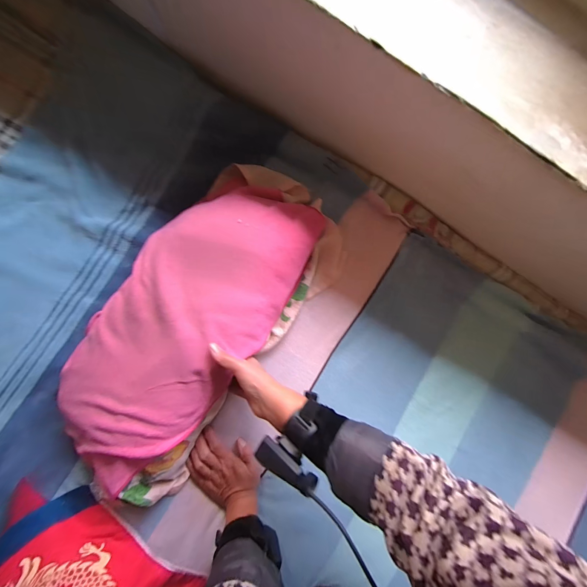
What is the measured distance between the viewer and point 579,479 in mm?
578

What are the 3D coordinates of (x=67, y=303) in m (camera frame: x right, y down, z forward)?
(-0.416, 0.019, 0.497)

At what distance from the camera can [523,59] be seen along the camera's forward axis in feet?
1.027

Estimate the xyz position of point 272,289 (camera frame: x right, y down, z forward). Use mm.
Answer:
(-35, -6, 451)

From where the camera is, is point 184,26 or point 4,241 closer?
point 184,26

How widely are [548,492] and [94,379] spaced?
924mm

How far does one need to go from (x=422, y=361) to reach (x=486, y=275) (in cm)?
21.9

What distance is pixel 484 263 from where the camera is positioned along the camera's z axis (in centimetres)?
53.1

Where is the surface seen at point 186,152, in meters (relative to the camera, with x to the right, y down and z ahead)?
(-0.197, -0.260, 0.499)

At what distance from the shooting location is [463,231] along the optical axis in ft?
1.682

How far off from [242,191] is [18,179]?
1.286ft

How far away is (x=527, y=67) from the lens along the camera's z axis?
0.313 meters

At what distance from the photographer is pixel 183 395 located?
0.431 meters

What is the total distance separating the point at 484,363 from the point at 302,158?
54.1 centimetres

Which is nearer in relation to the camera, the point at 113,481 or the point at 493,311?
the point at 113,481

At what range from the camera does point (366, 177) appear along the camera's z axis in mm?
495

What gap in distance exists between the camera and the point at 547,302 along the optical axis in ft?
1.795

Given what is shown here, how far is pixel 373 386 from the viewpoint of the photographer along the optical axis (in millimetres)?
527

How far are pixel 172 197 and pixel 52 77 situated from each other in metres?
0.301

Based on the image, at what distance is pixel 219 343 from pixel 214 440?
197 millimetres
